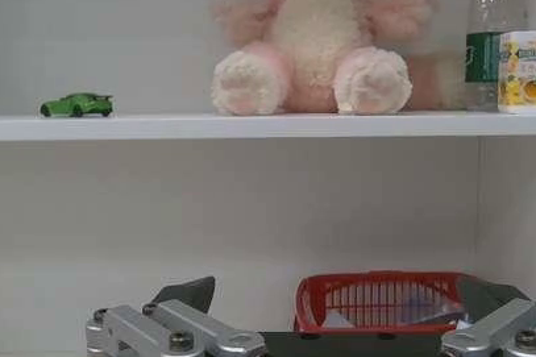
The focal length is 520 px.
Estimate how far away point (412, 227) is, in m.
0.73
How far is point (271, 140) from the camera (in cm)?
70.9
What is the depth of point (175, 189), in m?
0.72
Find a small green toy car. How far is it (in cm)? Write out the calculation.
Pixel: (78, 104)
Endpoints: (42, 104), (112, 104)
Span in the image = 112 - 42 = 70 px
Physical span: about 7.6 cm
Distance from the camera = focal length * physical span / span in the image = 520 * 7.6 / 70 = 56.5 cm
